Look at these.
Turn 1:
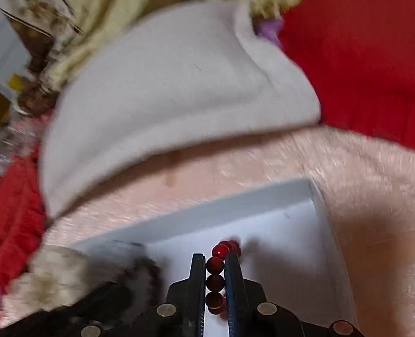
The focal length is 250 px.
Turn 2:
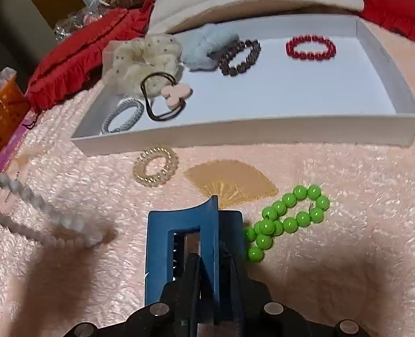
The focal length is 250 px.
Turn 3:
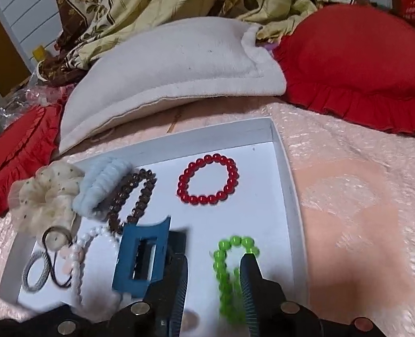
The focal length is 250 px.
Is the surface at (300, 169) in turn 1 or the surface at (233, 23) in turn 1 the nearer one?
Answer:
The surface at (300, 169) in turn 1.
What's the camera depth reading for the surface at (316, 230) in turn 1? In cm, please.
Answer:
16.4 cm.
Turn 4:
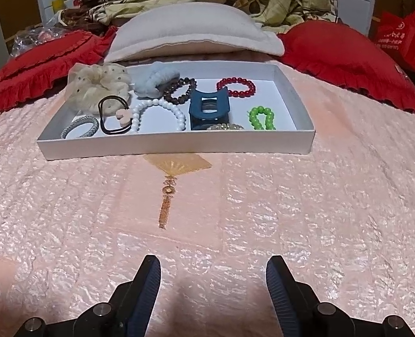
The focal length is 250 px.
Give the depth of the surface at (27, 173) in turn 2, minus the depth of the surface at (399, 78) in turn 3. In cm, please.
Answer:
10.8 cm.
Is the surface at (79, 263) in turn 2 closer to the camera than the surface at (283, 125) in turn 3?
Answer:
Yes.
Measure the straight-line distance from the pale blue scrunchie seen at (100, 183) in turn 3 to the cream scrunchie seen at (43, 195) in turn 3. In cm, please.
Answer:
10.6 cm.
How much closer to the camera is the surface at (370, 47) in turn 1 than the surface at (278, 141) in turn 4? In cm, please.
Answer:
9.0 cm.
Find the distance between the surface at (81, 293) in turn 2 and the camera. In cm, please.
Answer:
16.2 cm.
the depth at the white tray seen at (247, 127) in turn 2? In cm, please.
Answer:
18.0 cm.
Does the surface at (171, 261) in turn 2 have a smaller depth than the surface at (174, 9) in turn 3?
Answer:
Yes.
